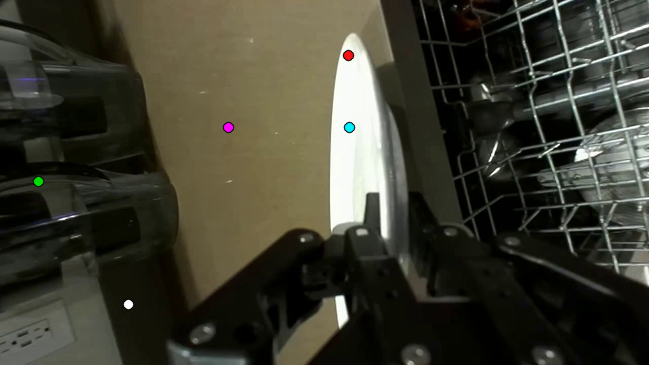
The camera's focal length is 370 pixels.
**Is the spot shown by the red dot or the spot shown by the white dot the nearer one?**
The spot shown by the red dot is in front.

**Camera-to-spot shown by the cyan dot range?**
About 25.5 cm.

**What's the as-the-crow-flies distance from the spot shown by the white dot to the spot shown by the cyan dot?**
Around 61.3 cm, point to point.

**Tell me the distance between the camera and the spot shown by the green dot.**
50.1 cm or so.

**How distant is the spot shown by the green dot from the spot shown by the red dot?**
My estimate is 49.5 cm.

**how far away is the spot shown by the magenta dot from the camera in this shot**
It's about 43.7 cm away.

